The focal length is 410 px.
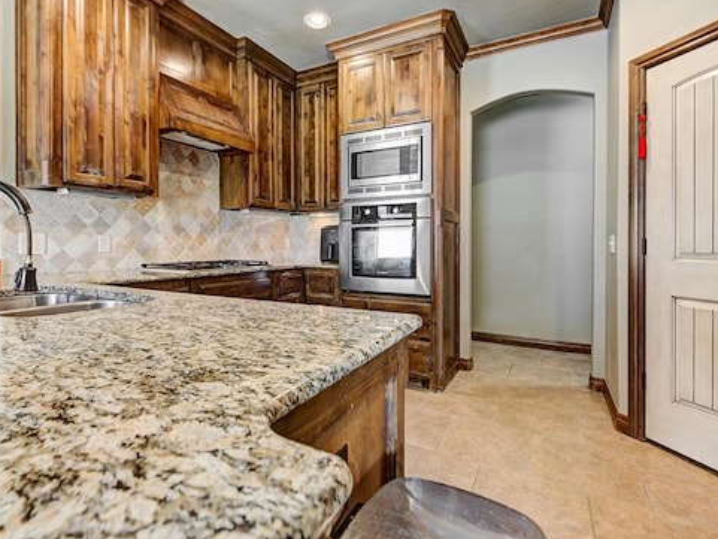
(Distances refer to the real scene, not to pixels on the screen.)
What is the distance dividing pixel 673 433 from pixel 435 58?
2678 mm

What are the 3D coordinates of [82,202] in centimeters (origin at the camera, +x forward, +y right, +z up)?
(251, -173, 42)

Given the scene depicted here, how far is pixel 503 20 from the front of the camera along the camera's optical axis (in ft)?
9.59

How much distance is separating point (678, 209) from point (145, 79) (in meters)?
3.06

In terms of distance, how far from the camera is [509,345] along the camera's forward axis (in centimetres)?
442

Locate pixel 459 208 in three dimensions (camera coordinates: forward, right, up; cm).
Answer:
(345, 84, 52)

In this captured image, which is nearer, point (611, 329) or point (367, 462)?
point (367, 462)

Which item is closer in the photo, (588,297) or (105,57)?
(105,57)

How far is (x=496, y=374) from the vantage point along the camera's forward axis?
344 cm

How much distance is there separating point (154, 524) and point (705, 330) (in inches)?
97.5

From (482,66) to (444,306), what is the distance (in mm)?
2022

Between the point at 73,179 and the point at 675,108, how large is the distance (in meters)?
3.14

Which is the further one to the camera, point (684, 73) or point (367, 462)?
point (684, 73)

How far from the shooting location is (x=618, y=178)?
97.2 inches

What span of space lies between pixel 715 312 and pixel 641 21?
1.60 meters

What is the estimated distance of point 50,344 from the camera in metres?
0.73

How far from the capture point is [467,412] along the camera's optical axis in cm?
264

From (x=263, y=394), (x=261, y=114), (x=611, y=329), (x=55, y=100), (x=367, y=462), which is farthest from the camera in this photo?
(x=261, y=114)

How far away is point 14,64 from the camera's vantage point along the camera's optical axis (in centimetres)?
207

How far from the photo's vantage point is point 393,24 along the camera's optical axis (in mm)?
2967

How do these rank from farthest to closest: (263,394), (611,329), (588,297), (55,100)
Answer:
(588,297), (611,329), (55,100), (263,394)

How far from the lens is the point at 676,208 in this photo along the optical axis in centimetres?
209

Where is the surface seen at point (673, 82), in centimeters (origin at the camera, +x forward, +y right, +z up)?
(209, 160, 95)
